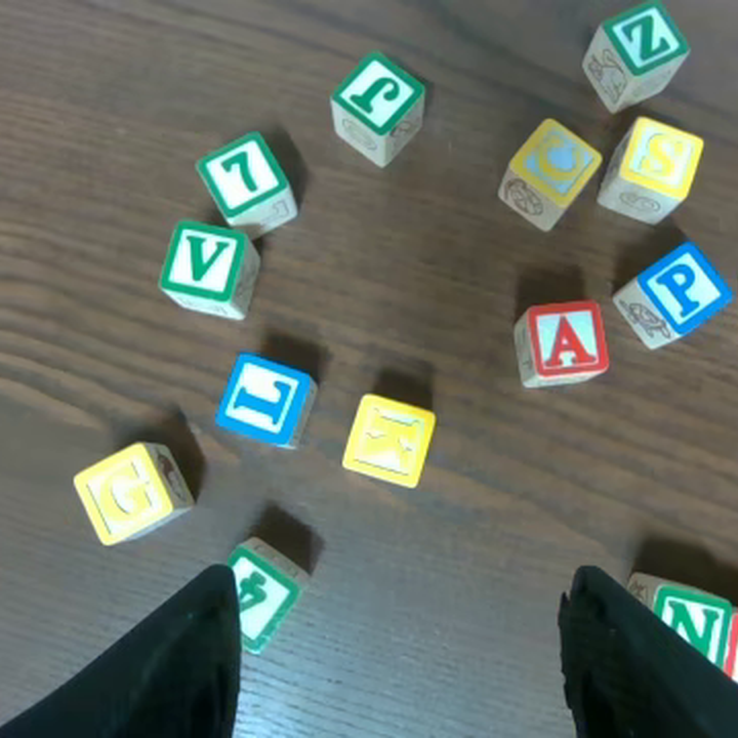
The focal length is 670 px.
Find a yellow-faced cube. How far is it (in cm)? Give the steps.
Pixel: (134, 493)
Edge pixels: (115, 456), (151, 528)
Span in pixels = √((151 − 115)² + (528 − 456)²) = 80 px
Real span ≈ 3.1 cm
Depth = focal length × real span / span in pixels = 670 × 3.1 / 80 = 26.0 cm
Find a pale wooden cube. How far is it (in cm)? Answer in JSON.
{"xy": [634, 54], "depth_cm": 28.7}
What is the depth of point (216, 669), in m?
0.083
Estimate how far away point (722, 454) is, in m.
0.290
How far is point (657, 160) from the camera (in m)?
0.279
